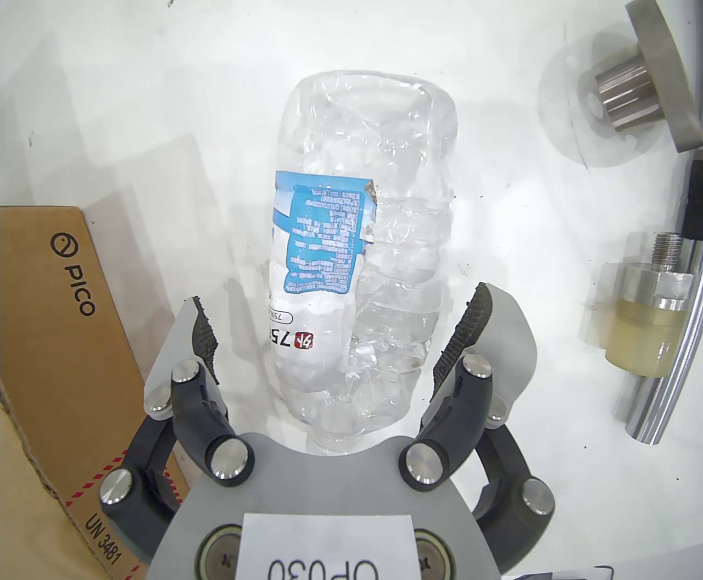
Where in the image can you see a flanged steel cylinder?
(638, 93)

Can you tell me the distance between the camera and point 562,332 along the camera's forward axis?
0.406 ft

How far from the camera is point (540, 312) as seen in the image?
12.5 centimetres

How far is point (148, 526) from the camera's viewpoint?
60 millimetres

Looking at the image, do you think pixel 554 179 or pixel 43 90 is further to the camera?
pixel 43 90

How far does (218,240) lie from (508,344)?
0.165m

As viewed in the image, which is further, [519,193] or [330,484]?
[519,193]

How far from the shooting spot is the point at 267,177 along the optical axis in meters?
0.151

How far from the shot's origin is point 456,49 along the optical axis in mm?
108

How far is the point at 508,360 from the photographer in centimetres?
6.8

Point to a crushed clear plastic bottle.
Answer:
(363, 263)

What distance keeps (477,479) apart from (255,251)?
20.8 cm

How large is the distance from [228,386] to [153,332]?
7.4 cm

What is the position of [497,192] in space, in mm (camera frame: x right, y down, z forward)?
(79, -43, 118)

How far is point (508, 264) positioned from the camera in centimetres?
12.4

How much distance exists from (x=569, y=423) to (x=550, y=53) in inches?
7.23

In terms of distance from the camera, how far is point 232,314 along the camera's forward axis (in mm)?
183

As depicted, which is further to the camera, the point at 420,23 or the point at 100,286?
the point at 100,286

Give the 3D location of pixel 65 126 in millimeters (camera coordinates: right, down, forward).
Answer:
(-197, -119, 187)

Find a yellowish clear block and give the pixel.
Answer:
(647, 329)
